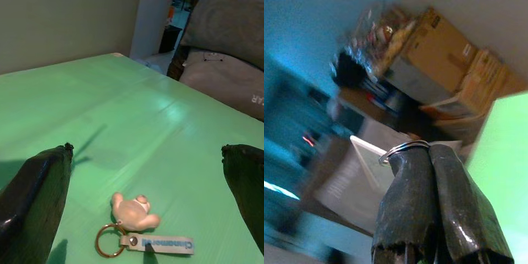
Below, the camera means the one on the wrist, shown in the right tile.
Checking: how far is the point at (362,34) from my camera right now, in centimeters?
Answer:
Roughly 115.6cm from the viewpoint.
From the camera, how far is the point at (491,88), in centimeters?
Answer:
Looks like 113.3cm.
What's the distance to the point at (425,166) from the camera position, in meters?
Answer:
Close to 0.075m.
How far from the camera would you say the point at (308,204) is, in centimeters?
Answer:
That's 90.5cm.
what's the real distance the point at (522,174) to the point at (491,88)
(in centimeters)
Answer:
Estimated: 78.8cm.
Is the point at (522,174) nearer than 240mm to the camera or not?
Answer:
Nope
